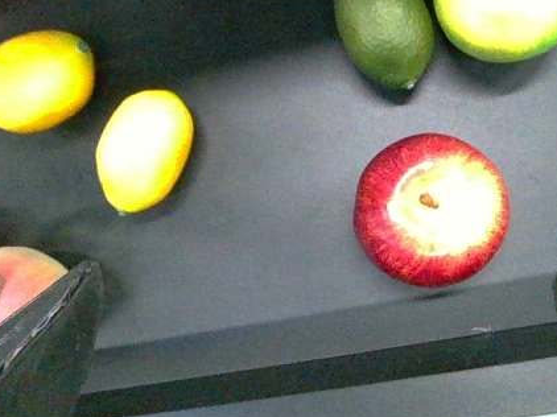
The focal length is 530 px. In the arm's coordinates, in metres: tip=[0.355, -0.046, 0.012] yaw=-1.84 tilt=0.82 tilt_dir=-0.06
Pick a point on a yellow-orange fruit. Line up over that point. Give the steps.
Yellow-orange fruit: at (32, 79)
Going straight down, the gripper lands at: (373, 304)
Offset right in the image ≈ -0.218 m
Offset up in the image ≈ 0.140 m
Image right, in the arm's axes = (cos(yaw), sin(yaw)) = (cos(-1.84), sin(-1.84)) = (-0.266, -0.964)
Image up, in the arm's axes = (-sin(yaw), cos(yaw)) = (0.964, -0.266)
Move = offset right × image right + offset up × image up = -0.218 × (-0.266, -0.964) + 0.140 × (0.964, -0.266) = (0.193, 0.173) m
New position = tip + move = (0.355, -0.046) + (0.193, 0.173) = (0.548, 0.127) m
Distance to move = √(0.193² + 0.173²) = 0.259 m
Lined up before the move (within 0.02 m)? 0.259 ≥ 0.02, so no
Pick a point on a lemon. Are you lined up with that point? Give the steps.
Lemon: at (143, 148)
Going straight down, the gripper lands at: (373, 304)
Offset right in the image ≈ -0.137 m
Offset up in the image ≈ 0.091 m
Image right, in the arm's axes = (cos(yaw), sin(yaw)) = (cos(-1.84), sin(-1.84)) = (-0.266, -0.964)
Image up, in the arm's axes = (-sin(yaw), cos(yaw)) = (0.964, -0.266)
Move = offset right × image right + offset up × image up = -0.137 × (-0.266, -0.964) + 0.091 × (0.964, -0.266) = (0.124, 0.108) m
New position = tip + move = (0.355, -0.046) + (0.124, 0.108) = (0.479, 0.062) m
Distance to move = √(0.124² + 0.108²) = 0.164 m
Lined up (within 0.02 m)? 0.164 ≥ 0.02, so no
